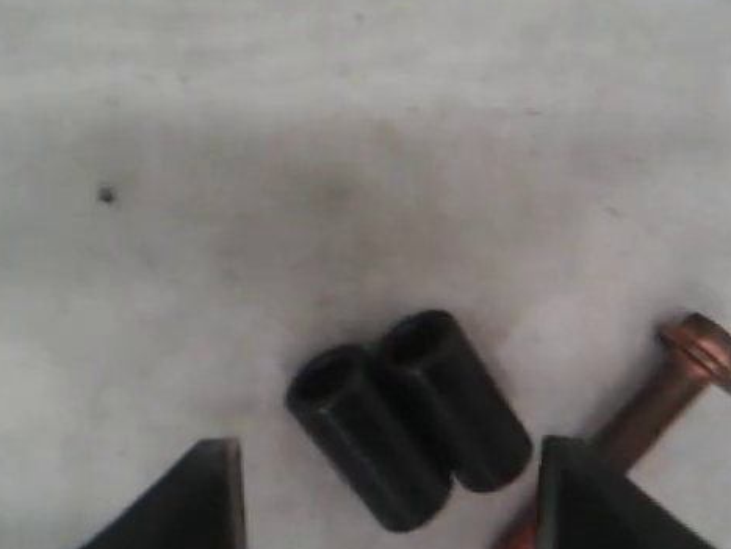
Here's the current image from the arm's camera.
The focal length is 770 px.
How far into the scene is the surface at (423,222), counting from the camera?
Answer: 15.1 centimeters.
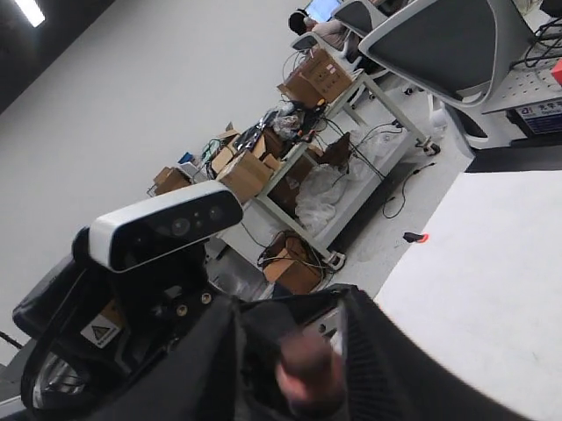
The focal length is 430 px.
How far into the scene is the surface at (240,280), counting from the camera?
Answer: 338.2 centimeters.
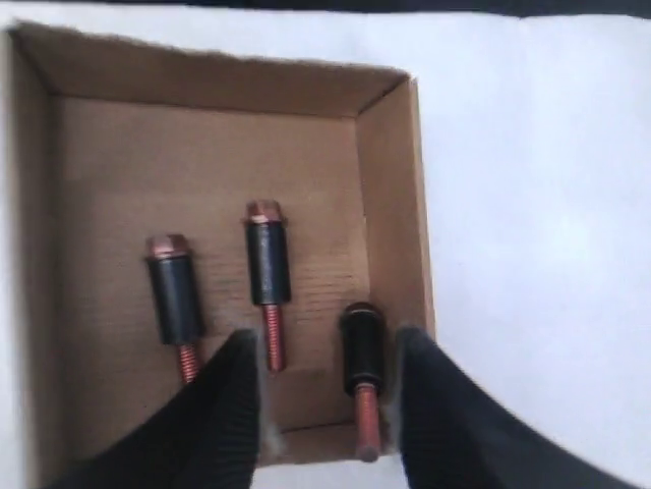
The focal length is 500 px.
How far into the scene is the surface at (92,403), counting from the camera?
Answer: 22.9 centimeters.
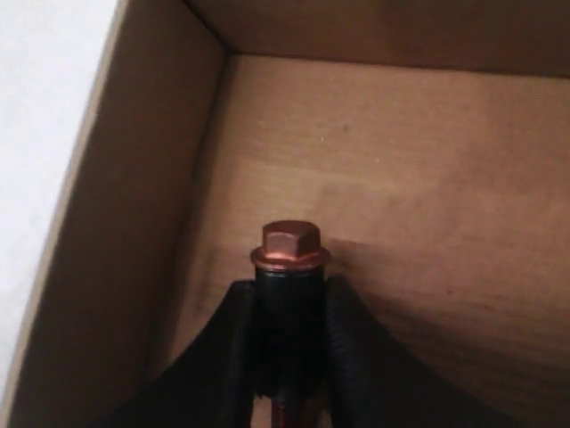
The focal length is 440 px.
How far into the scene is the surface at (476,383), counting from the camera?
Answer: 12.6 centimeters.
